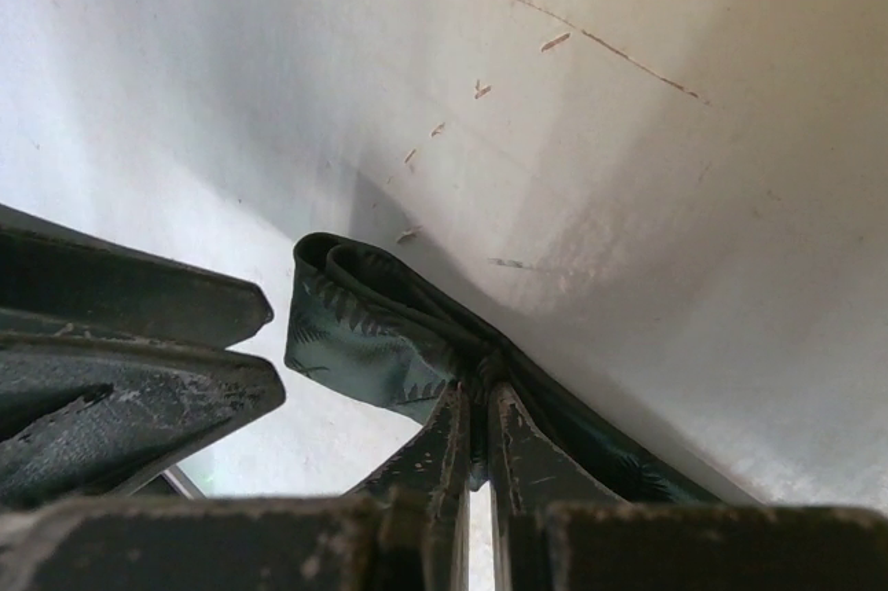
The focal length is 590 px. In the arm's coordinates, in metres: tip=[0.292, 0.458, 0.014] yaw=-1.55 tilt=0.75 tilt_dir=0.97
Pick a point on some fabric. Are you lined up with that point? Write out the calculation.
Fabric: at (386, 341)
Going straight down, the gripper lands at: (496, 379)
Offset right in the image ≈ -0.019 m
Offset up in the image ≈ 0.014 m
Image right, in the arm's axes = (cos(yaw), sin(yaw)) = (cos(-1.55), sin(-1.55)) = (0.021, -1.000)
Image up, in the arm's axes = (-sin(yaw), cos(yaw)) = (1.000, 0.021)
Move = offset right × image right + offset up × image up = -0.019 × (0.021, -1.000) + 0.014 × (1.000, 0.021) = (0.014, 0.019) m
Target = tip + move = (0.292, 0.458) + (0.014, 0.019) = (0.306, 0.477) m
Length of the move = √(0.014² + 0.019²) = 0.024 m
Lined up (within 0.02 m)? 0.024 ≥ 0.02, so no
